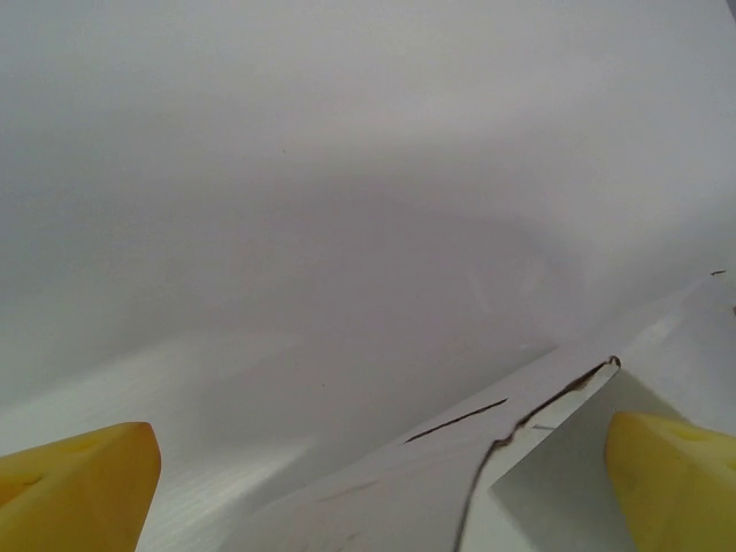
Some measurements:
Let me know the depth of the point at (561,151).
0.334 m, roughly.

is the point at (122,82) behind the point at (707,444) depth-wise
Yes

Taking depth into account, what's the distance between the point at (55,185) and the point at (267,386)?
About 0.125 m.

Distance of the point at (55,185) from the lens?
It's about 0.187 m away.

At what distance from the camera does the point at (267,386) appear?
Looks like 0.211 m.

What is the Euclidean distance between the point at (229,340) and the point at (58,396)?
The distance is about 0.069 m.

